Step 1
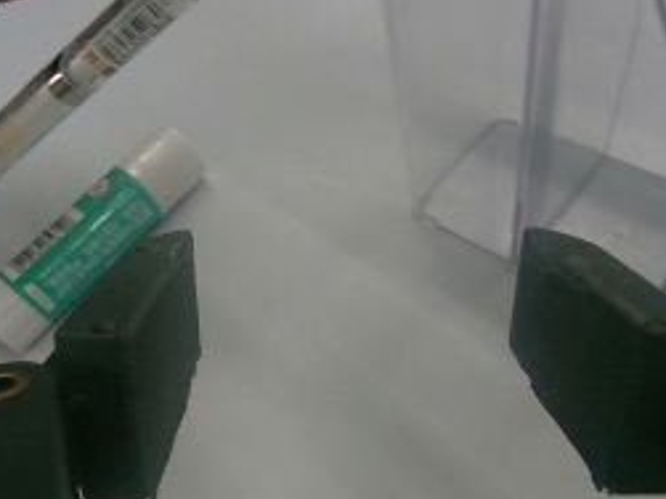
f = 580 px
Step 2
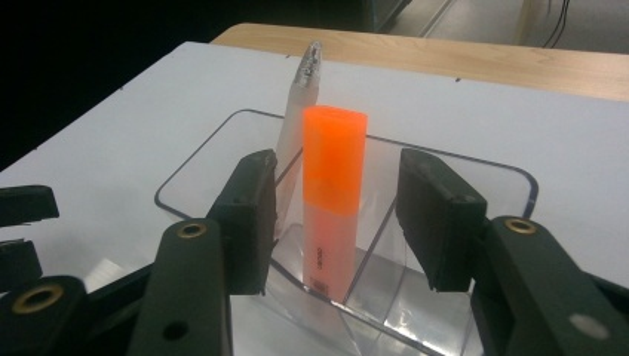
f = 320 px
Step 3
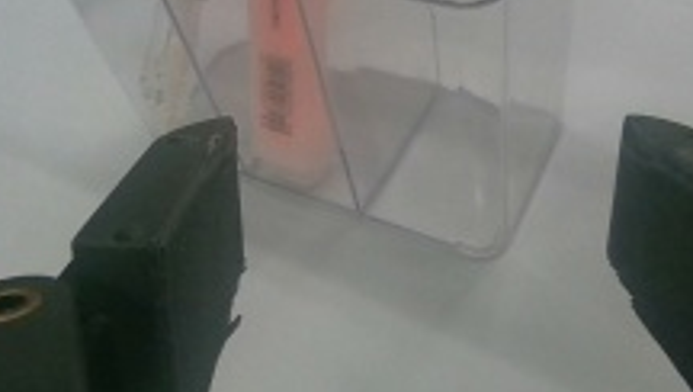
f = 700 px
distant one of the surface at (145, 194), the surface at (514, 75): The surface at (514, 75)
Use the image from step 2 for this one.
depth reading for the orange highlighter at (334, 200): 131 mm
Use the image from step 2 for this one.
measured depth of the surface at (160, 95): 397 mm
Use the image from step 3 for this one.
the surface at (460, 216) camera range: 182 mm
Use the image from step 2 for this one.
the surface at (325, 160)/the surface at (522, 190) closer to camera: The surface at (522, 190)
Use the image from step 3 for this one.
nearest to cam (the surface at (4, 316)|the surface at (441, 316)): The surface at (4, 316)
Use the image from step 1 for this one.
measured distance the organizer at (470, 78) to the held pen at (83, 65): 92 mm
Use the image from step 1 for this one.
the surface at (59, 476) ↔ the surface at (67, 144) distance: 246 mm
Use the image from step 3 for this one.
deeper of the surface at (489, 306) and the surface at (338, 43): The surface at (489, 306)
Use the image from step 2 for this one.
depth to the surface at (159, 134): 342 mm
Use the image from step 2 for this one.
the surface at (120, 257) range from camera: 244 mm
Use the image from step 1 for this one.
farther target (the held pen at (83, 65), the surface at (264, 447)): The surface at (264, 447)
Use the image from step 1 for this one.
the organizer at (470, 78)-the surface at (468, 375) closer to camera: The organizer at (470, 78)
